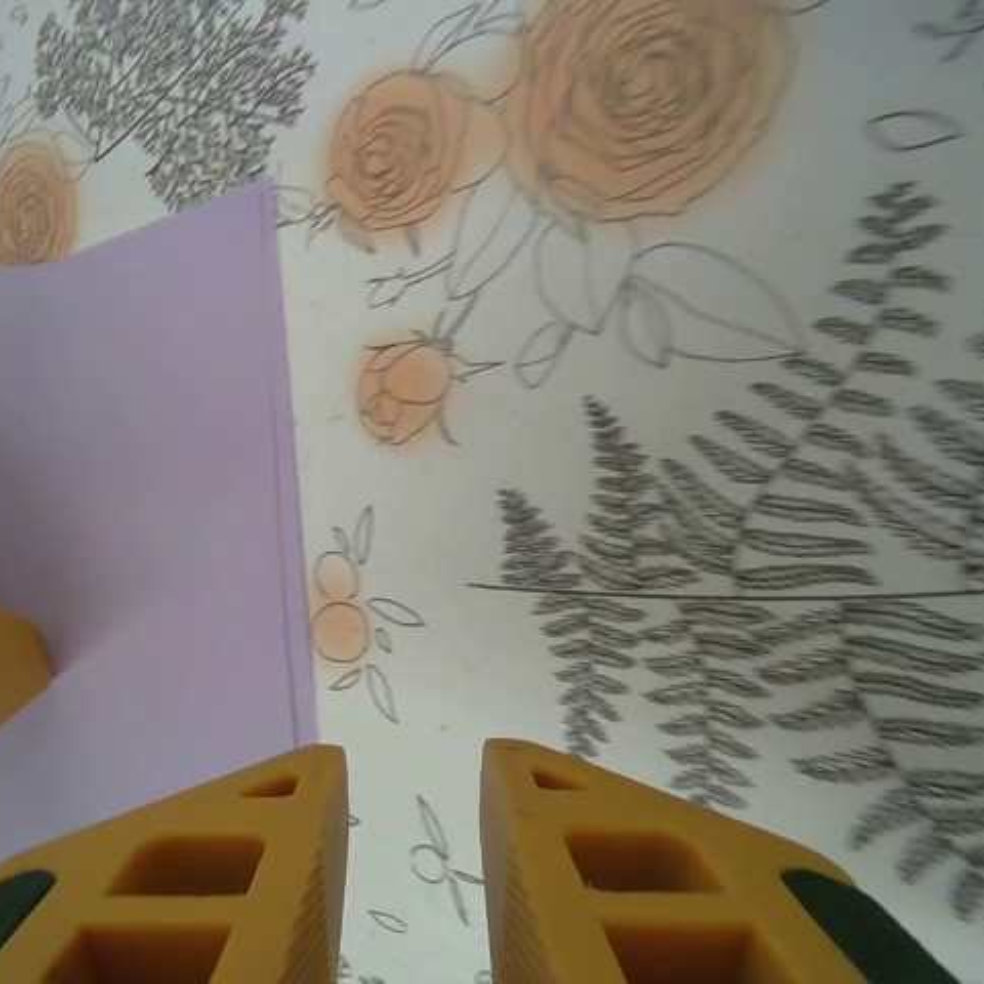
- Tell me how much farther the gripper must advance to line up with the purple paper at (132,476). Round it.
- roughly 9cm
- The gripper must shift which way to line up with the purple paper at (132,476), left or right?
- left
